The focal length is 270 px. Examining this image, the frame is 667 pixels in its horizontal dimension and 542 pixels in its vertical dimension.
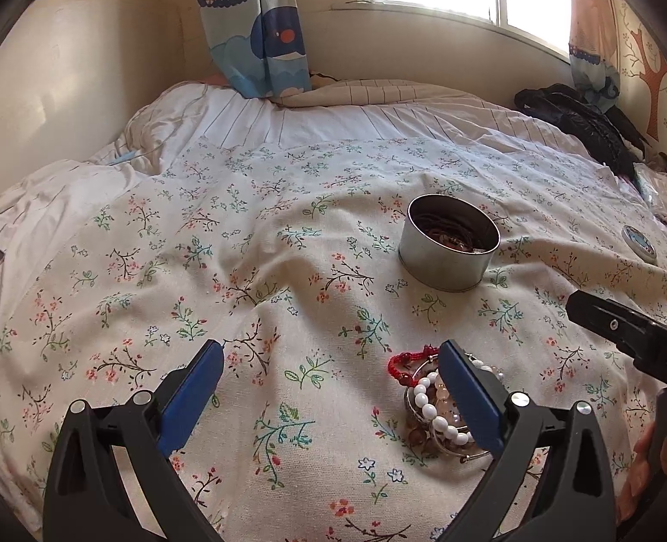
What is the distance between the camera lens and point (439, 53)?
0.746 meters

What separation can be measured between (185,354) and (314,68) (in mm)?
1088

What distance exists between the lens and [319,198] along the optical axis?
0.305 meters

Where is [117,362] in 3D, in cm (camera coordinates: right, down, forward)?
(-16.7, 7.2, 14.6)

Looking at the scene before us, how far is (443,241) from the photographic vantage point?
0.274 metres

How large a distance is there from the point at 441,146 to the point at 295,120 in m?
0.418

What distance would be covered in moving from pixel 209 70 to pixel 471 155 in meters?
1.098

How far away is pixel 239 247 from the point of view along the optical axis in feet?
0.943

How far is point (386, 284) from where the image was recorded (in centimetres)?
23.5

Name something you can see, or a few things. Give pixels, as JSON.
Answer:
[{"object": "round metal tin", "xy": [450, 246]}, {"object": "black jacket", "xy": [586, 121]}]

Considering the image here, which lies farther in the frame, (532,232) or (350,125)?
(350,125)

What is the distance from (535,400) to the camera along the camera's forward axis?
13.6cm

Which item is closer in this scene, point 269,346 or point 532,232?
point 269,346

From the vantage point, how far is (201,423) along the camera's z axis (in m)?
0.140

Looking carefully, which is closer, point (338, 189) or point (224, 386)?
point (224, 386)

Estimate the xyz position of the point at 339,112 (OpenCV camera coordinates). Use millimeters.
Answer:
(21, -472, 692)

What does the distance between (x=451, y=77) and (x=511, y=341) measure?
1.121 m

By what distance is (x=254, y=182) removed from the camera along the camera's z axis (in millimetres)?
399
